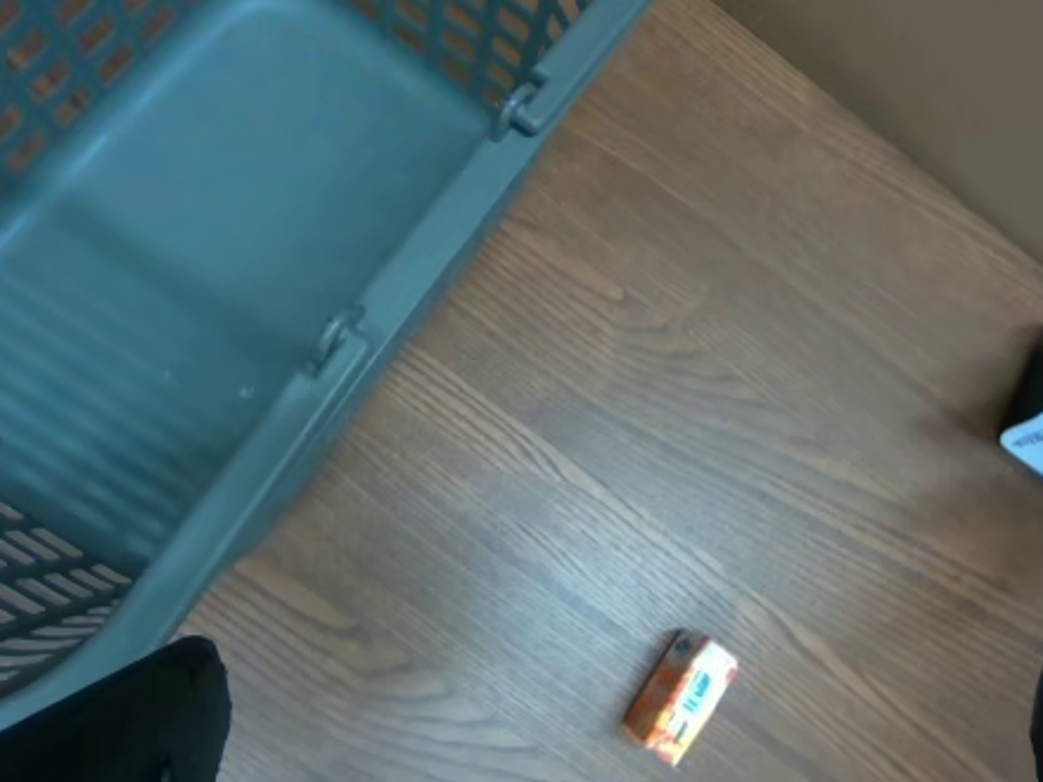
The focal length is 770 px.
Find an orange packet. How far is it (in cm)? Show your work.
Location: (674, 704)
Endpoints: (647, 747), (713, 643)
Size in pixels = √((713 − 647)² + (747 − 643)²) = 123 px
Real size ≈ 7.3 cm
Distance = focal length × real size ÷ size in pixels = 770 × 7.3 ÷ 123 = 45.7 cm
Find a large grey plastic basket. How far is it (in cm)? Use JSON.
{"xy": [190, 171], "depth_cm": 48.9}
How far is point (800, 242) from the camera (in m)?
0.601
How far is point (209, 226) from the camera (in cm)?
48.5
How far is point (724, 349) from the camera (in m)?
0.568
